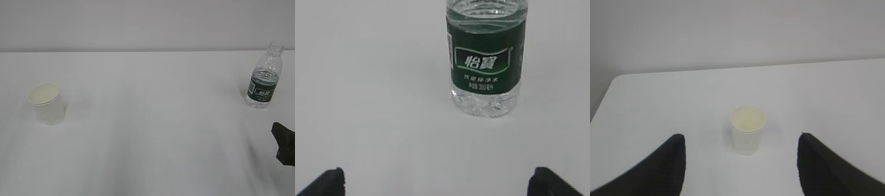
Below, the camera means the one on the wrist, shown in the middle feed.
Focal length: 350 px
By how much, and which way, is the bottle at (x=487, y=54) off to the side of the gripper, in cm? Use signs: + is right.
4.2
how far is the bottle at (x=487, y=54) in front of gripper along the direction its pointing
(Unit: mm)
147
